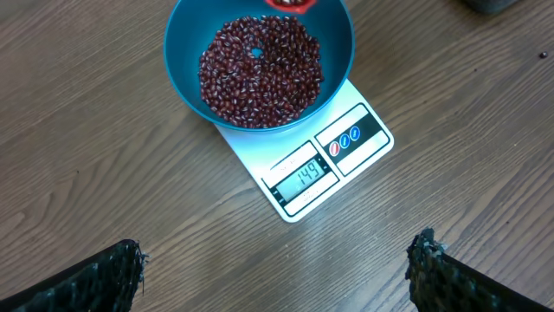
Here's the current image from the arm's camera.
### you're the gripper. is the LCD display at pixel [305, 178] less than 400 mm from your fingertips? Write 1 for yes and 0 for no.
1

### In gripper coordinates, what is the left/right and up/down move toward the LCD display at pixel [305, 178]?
In the gripper's own frame, pointing the fingers straight at the LCD display at pixel [305, 178] calls for a shift of 29 mm right and 82 mm down.

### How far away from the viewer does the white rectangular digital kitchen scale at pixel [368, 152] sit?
About 309 mm.

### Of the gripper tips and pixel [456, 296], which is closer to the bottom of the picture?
Pixel [456, 296] is nearer the bottom of the picture than the gripper tips.

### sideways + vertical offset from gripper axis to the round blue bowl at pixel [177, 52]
The in-plane displacement from the gripper axis to the round blue bowl at pixel [177, 52] amounts to 93 mm left and 45 mm up.

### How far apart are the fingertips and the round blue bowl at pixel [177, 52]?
Around 229 mm to the round blue bowl at pixel [177, 52].

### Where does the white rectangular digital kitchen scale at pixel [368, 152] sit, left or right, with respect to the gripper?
Right for the white rectangular digital kitchen scale at pixel [368, 152].

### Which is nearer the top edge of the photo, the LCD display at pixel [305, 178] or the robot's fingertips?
The LCD display at pixel [305, 178] is closer to the top edge than the robot's fingertips.

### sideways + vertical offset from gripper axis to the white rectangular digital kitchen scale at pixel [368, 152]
To line the gripper up with the white rectangular digital kitchen scale at pixel [368, 152] in its own frame, it should move 100 mm right and 60 mm down.

